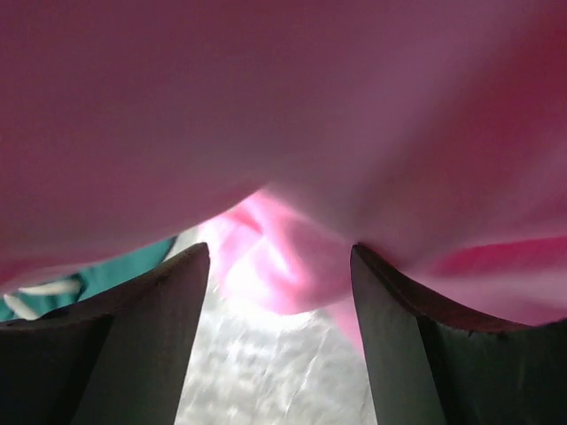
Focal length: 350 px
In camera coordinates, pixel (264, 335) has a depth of 26 centimetres.
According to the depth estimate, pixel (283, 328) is 25 centimetres from the camera.
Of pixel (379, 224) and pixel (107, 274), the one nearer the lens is pixel (379, 224).
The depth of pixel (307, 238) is 16 centimetres.
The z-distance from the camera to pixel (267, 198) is 15 centimetres.
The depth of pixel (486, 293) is 16 centimetres.
